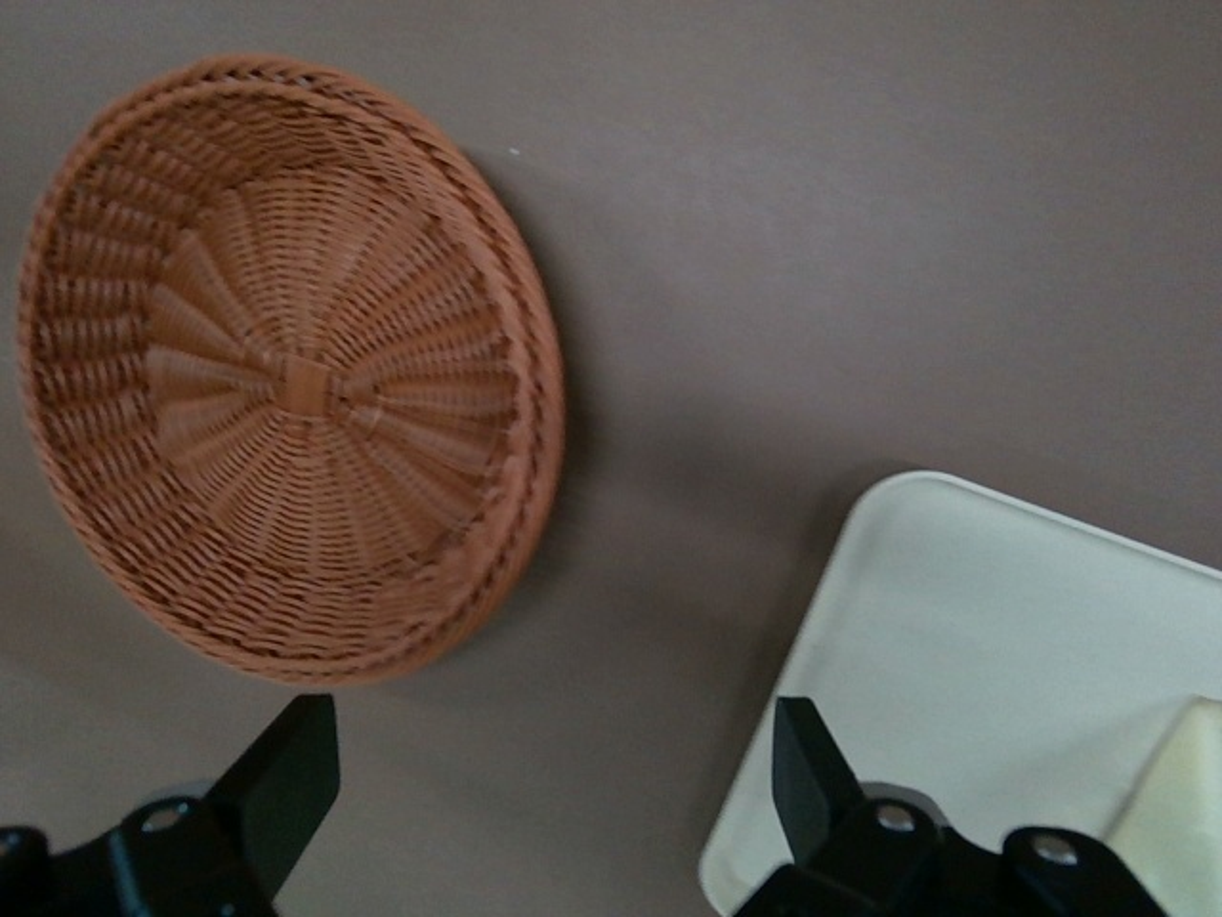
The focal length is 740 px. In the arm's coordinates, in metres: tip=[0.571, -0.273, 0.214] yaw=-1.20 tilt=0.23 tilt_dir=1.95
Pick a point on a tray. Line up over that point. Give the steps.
Tray: at (955, 629)
Spot straight below the gripper: (686, 503)
Offset right in the picture ≈ 0.129 m
Offset up in the picture ≈ -0.055 m
Picture right, in the arm's axes = (cos(yaw), sin(yaw)) = (cos(-1.20), sin(-1.20)) = (0.362, -0.932)
Picture up, in the arm's axes = (-sin(yaw), cos(yaw)) = (0.932, 0.362)
Move = offset right × picture right + offset up × picture up = 0.129 × (0.362, -0.932) + (-0.055) × (0.932, 0.362) = (-0.005, -0.140) m
Goal = tip + move = (0.571, -0.273) + (-0.005, -0.140) = (0.566, -0.413) m
Distance to move = √((-0.005)² + (-0.140)²) = 0.140 m
Lined up to begin with (within 0.02 m)? 0.140 ≥ 0.02, so no
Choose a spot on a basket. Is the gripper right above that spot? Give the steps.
Basket: at (287, 363)
Spot straight below the gripper: (686, 503)
Offset right in the picture ≈ -0.208 m
Offset up in the picture ≈ 0.070 m
Picture right, in the arm's axes = (cos(yaw), sin(yaw)) = (cos(-1.20), sin(-1.20)) = (0.362, -0.932)
Picture up, in the arm's axes = (-sin(yaw), cos(yaw)) = (0.932, 0.362)
Move = offset right × picture right + offset up × picture up = -0.208 × (0.362, -0.932) + 0.070 × (0.932, 0.362) = (-0.010, 0.219) m
Goal = tip + move = (0.571, -0.273) + (-0.010, 0.219) = (0.561, -0.054) m
Distance to move = √((-0.010)² + 0.219²) = 0.219 m
Lined up (within 0.02 m)? 0.219 ≥ 0.02, so no
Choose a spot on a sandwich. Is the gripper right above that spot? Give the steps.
Sandwich: at (1175, 805)
Spot straight below the gripper: (686, 503)
Offset right in the picture ≈ 0.224 m
Offset up in the picture ≈ -0.129 m
Picture right, in the arm's axes = (cos(yaw), sin(yaw)) = (cos(-1.20), sin(-1.20)) = (0.362, -0.932)
Picture up, in the arm's axes = (-sin(yaw), cos(yaw)) = (0.932, 0.362)
Move = offset right × picture right + offset up × picture up = 0.224 × (0.362, -0.932) + (-0.129) × (0.932, 0.362) = (-0.039, -0.255) m
Goal = tip + move = (0.571, -0.273) + (-0.039, -0.255) = (0.532, -0.528) m
Distance to move = √((-0.039)² + (-0.255)²) = 0.258 m
Lined up (within 0.02 m)? 0.258 ≥ 0.02, so no
